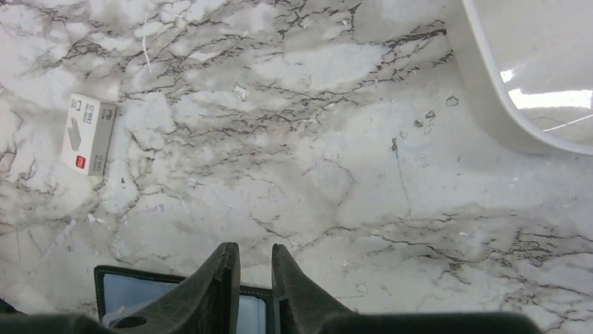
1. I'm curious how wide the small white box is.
Approximately 0.033 m
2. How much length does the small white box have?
Approximately 0.053 m
